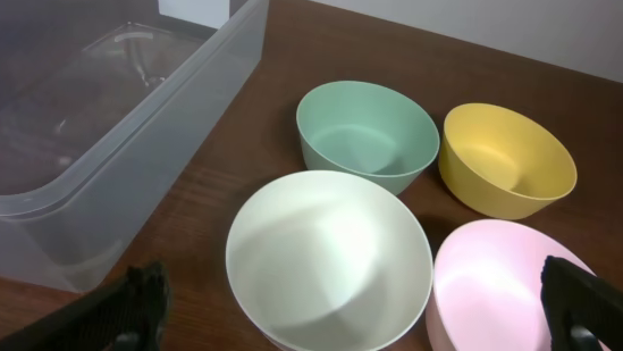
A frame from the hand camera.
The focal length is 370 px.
1. which is farther from the gripper fingertips, the white bowl located at (329, 258) or the teal cup located at (369, 134)?
the teal cup
2. Between the container located at (127, 21) and the yellow cup located at (507, 170), which sits closer to the robot's fingertips?
the yellow cup
